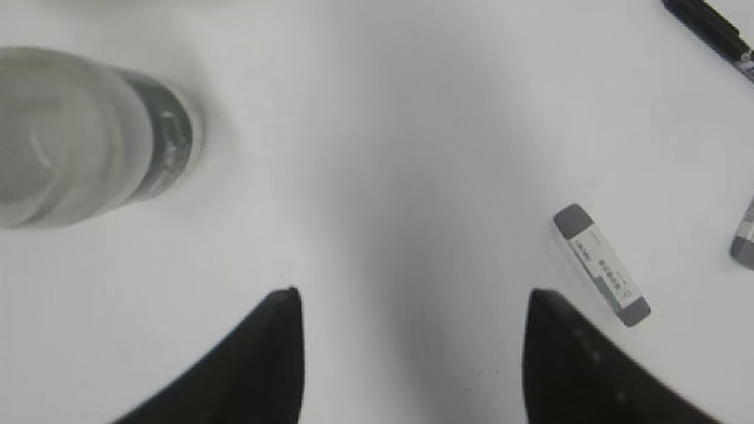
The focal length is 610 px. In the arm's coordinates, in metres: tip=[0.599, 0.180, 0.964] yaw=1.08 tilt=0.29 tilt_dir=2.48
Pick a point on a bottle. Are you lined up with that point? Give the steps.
Bottle: pixel (98, 138)
Where the gripper would land: (387, 203)
Offset right in the image ≈ -0.087 m
Offset up in the image ≈ 0.036 m
Image right, in the arm's axes = (cos(yaw), sin(yaw)) = (cos(1.08), sin(1.08)) = (0.471, 0.882)
Image up, in the arm's axes = (-sin(yaw), cos(yaw)) = (-0.882, 0.471)
Move = offset right × image right + offset up × image up = -0.087 × (0.471, 0.882) + 0.036 × (-0.882, 0.471) = (-0.073, -0.060) m
New position = tip + move = (0.599, 0.180) + (-0.073, -0.060) = (0.526, 0.120) m
Distance to move = √((-0.073)² + (-0.060)²) = 0.094 m
Lined up (within 0.02 m)? 0.094 ≥ 0.02, so no
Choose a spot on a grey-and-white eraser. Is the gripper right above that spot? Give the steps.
Grey-and-white eraser: pixel (602, 263)
Where the gripper would land: (387, 203)
Offset right in the image ≈ 0.109 m
Offset up in the image ≈ -0.030 m
Image right, in the arm's axes = (cos(yaw), sin(yaw)) = (cos(1.08), sin(1.08)) = (0.471, 0.882)
Image up, in the arm's axes = (-sin(yaw), cos(yaw)) = (-0.882, 0.471)
Move = offset right × image right + offset up × image up = 0.109 × (0.471, 0.882) + (-0.030) × (-0.882, 0.471) = (0.078, 0.082) m
New position = tip + move = (0.599, 0.180) + (0.078, 0.082) = (0.677, 0.262) m
Distance to move = √(0.078² + 0.082²) = 0.113 m
Lined up (within 0.02 m)? 0.113 ≥ 0.02, so no
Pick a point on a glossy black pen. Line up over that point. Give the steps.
Glossy black pen: pixel (688, 6)
Where the gripper would land: (387, 203)
Offset right in the image ≈ 0.145 m
Offset up in the image ≈ 0.097 m
Image right, in the arm's axes = (cos(yaw), sin(yaw)) = (cos(1.08), sin(1.08)) = (0.471, 0.882)
Image up, in the arm's axes = (-sin(yaw), cos(yaw)) = (-0.882, 0.471)
Move = offset right × image right + offset up × image up = 0.145 × (0.471, 0.882) + 0.097 × (-0.882, 0.471) = (-0.017, 0.174) m
New position = tip + move = (0.599, 0.180) + (-0.017, 0.174) = (0.582, 0.354) m
Distance to move = √((-0.017)² + 0.174²) = 0.175 m
Lined up before the move (within 0.02 m)? 0.175 ≥ 0.02, so no
